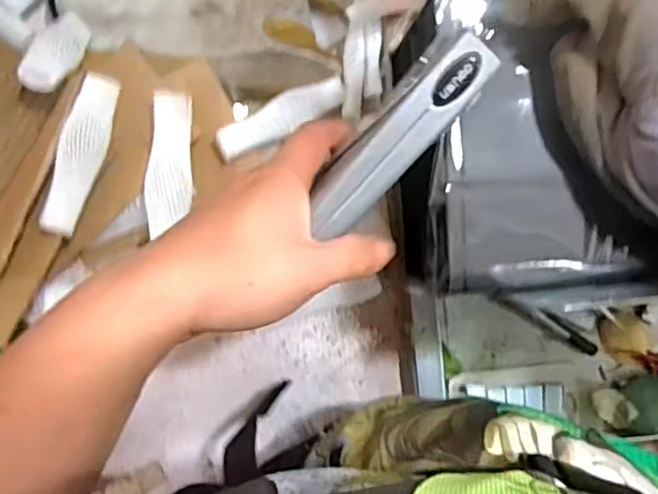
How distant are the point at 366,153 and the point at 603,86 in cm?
10.3

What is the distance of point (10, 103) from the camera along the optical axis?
371 millimetres

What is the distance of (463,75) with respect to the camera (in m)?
0.263

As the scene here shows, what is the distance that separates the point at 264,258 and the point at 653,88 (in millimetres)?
165

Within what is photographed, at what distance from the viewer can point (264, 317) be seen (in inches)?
10.31

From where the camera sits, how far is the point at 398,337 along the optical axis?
44.6 centimetres

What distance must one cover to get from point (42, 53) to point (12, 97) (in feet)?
0.131

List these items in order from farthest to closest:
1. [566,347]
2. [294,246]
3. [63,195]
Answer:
[566,347] → [63,195] → [294,246]

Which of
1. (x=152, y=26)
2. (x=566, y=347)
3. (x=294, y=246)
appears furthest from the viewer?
(x=566, y=347)

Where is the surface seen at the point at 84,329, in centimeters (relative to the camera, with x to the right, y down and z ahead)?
(-8.9, 3.0, 23.4)

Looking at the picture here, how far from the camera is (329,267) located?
269 mm

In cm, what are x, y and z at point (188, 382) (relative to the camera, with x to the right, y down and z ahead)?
(-9.6, 9.3, 43.6)

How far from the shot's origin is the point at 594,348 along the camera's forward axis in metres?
0.449

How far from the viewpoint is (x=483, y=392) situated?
1.460ft

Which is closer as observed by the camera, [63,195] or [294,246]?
[294,246]

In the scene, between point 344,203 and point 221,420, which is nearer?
point 344,203

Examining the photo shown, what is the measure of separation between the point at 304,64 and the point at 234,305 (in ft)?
0.694

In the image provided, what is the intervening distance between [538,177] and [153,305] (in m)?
0.180

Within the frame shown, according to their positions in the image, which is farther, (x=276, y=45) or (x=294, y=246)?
(x=276, y=45)

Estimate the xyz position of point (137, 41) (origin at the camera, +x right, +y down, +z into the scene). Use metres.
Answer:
(-0.120, -0.130, 0.403)

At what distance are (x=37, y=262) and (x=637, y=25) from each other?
1.081ft

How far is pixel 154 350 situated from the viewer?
0.810 ft

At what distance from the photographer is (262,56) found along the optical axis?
1.307 feet
